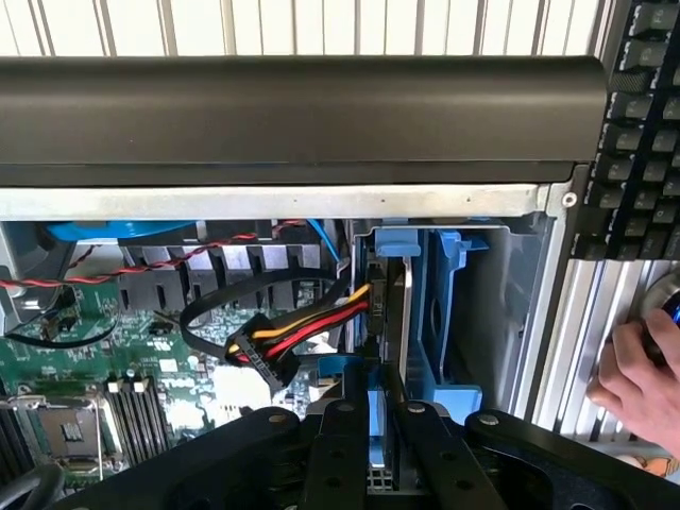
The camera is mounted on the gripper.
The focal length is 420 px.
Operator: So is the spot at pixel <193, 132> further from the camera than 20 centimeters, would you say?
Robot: nope
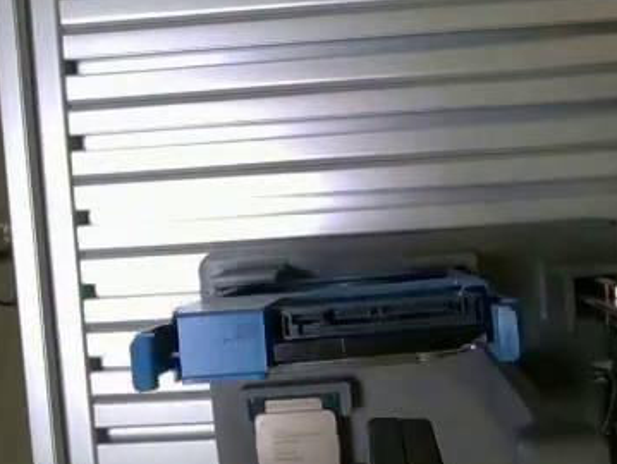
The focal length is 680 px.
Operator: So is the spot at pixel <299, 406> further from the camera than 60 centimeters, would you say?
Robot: nope
